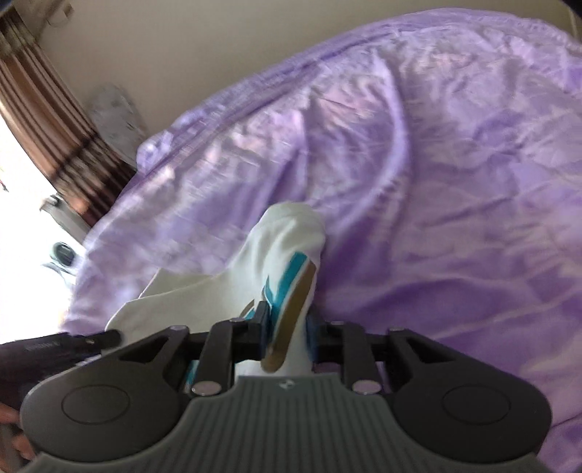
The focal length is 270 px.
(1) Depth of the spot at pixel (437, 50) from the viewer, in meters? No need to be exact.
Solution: 0.40
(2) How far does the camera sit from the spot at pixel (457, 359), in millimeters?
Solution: 62
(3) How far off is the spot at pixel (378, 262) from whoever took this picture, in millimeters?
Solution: 216
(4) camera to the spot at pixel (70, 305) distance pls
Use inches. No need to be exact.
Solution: 17
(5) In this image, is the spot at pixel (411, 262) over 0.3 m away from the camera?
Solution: no
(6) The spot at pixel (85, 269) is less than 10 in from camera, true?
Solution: no
